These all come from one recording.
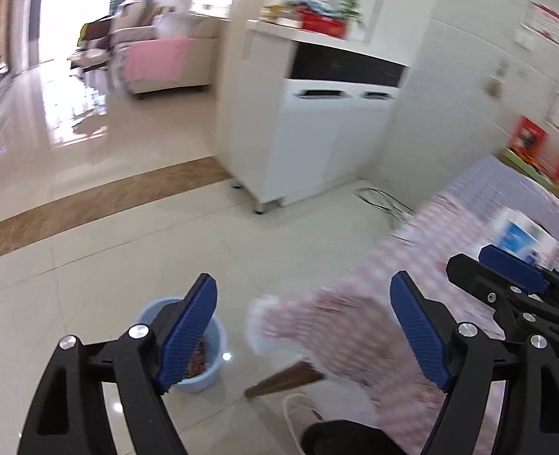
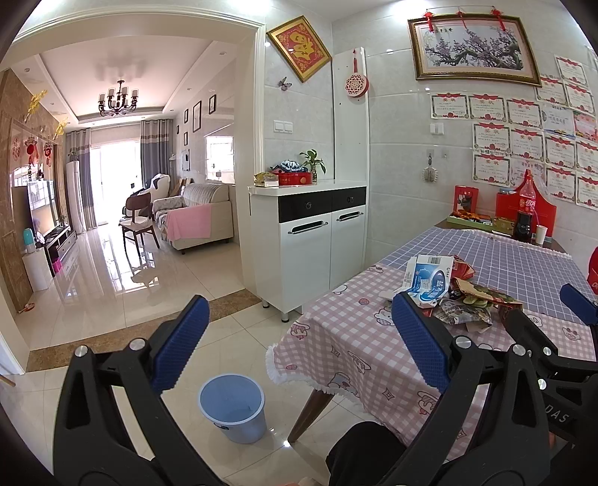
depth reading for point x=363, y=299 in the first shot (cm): 26.0
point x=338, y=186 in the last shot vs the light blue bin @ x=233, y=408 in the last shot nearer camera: light blue bin @ x=233, y=408 in the last shot
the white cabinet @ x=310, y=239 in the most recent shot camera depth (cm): 145.7
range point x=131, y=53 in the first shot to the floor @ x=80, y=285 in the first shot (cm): 195.8
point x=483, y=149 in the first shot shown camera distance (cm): 112.8
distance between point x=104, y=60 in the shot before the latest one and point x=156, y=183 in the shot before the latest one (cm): 194.3
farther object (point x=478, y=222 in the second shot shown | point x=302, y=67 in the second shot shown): point x=302, y=67 in the second shot shown
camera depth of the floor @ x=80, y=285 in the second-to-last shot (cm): 87.1
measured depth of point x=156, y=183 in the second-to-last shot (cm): 139.2
